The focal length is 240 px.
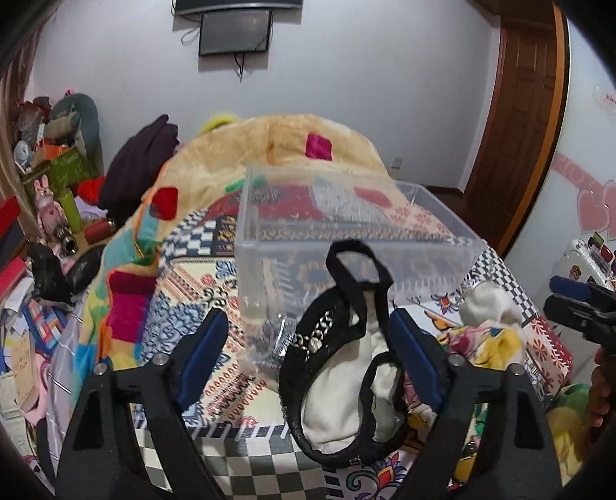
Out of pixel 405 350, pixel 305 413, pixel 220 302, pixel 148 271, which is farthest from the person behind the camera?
pixel 148 271

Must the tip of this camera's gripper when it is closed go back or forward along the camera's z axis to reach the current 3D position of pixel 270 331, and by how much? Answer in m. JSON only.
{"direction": "forward", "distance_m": 0.032}

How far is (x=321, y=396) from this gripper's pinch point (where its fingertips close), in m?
0.055

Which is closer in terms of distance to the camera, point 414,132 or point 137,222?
point 137,222

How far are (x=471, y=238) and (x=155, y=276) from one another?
1.527 feet

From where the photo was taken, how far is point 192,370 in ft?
0.219

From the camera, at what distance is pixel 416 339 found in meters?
0.082

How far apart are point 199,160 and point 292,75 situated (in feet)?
3.222

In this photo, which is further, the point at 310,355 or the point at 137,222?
the point at 137,222

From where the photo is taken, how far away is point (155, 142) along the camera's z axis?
0.614 meters

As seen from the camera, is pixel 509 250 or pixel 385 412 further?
pixel 509 250

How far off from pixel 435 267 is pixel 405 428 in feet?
0.497

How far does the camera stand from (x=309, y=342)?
12.6 cm

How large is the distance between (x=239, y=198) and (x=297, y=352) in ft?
1.116

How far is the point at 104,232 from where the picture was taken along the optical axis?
0.556 meters

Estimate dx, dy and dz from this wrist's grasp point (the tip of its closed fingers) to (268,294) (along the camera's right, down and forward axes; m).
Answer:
(-0.032, 0.003, 0.057)

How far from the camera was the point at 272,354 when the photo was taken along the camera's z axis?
0.473 feet

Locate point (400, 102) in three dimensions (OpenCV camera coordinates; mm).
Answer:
(659, -1047, 1365)

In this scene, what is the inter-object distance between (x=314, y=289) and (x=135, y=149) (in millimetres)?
772

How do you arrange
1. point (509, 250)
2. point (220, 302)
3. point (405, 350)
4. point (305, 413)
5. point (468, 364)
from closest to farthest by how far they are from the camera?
point (468, 364), point (405, 350), point (305, 413), point (220, 302), point (509, 250)

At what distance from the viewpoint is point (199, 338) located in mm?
80

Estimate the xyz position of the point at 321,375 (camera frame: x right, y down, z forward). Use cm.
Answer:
(0.8, 7.6, 12.7)

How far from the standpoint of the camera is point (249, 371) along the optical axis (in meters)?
0.155

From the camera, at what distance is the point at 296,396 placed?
11.8 centimetres

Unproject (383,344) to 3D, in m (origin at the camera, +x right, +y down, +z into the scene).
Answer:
(0.058, 0.074, 0.165)

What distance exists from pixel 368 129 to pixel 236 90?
36.53 inches

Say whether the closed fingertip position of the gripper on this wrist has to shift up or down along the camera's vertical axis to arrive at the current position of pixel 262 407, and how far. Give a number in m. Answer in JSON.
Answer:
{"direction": "down", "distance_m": 0.075}
